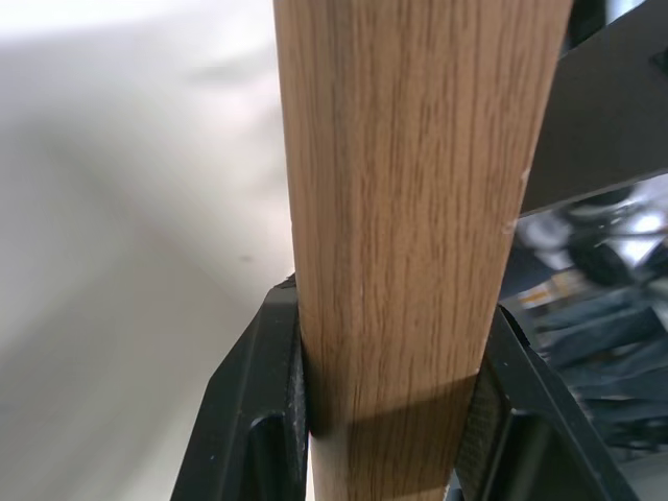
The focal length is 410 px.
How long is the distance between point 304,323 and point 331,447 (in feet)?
0.087

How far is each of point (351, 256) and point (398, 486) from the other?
0.050 m

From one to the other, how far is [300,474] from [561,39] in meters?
0.073

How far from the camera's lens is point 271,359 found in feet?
0.212

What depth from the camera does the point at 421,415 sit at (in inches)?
2.69

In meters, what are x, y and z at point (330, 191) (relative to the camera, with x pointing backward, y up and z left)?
(-0.055, 0.008, 0.001)

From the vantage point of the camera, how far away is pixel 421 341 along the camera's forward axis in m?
0.062

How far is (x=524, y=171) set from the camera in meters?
0.056

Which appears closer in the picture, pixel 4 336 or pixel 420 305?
pixel 420 305

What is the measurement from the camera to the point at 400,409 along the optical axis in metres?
0.067

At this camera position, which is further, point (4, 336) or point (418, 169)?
point (4, 336)

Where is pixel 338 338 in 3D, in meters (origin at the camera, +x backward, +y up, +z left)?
(-0.061, -0.013, -0.001)

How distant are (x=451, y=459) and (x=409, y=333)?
3.1 centimetres

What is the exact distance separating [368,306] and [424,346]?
11 mm

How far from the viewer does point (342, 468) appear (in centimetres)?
7.5

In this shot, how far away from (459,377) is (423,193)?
0.101ft

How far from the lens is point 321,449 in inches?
3.05

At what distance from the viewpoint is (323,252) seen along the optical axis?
5.8cm

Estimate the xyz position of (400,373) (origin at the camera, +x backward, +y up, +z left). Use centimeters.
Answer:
(-6.4, -1.9, -1.0)

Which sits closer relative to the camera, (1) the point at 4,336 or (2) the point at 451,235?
(2) the point at 451,235

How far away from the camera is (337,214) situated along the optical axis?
5.6 cm
